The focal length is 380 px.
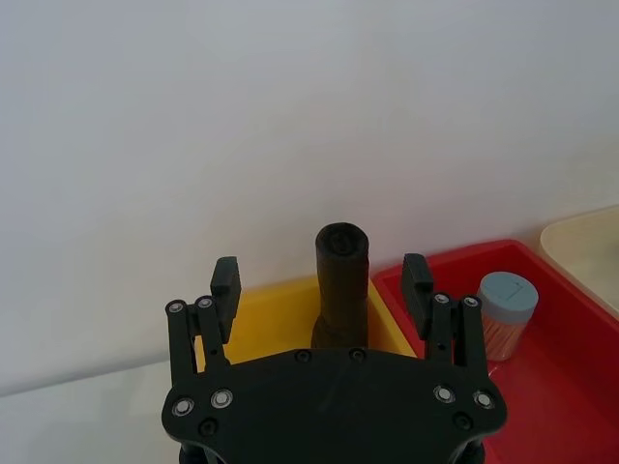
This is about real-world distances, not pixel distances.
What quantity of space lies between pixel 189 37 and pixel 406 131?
192mm

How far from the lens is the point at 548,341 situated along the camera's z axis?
39.4 cm

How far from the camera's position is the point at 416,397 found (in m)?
0.104

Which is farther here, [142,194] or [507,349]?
[507,349]

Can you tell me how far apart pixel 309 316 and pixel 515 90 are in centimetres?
29.7

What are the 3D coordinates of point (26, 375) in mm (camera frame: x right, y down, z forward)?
(-284, 144, 378)

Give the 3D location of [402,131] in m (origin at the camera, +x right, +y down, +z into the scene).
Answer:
(0.084, -0.090, 0.337)

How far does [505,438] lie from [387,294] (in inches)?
6.24

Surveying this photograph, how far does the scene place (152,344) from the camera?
0.405 metres

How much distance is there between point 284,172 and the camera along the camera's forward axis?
1.058 ft

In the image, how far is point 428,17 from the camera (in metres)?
0.294

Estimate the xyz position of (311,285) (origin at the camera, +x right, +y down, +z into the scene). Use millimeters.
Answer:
(3, 54, 391)

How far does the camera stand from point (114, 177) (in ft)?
0.932

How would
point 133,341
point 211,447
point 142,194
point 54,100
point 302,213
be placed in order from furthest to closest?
point 133,341 > point 302,213 > point 142,194 > point 54,100 > point 211,447

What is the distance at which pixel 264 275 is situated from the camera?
1.261 ft

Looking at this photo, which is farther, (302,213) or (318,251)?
(302,213)

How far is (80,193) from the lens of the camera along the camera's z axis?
0.932 feet

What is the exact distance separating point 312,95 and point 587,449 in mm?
372

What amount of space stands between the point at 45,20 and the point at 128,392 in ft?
1.116

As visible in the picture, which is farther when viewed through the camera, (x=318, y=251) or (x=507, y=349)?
(x=507, y=349)

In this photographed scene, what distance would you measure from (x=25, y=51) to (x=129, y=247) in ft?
0.511

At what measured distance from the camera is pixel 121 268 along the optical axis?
1.094 ft

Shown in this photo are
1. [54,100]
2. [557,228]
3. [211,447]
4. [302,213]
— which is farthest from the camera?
[557,228]
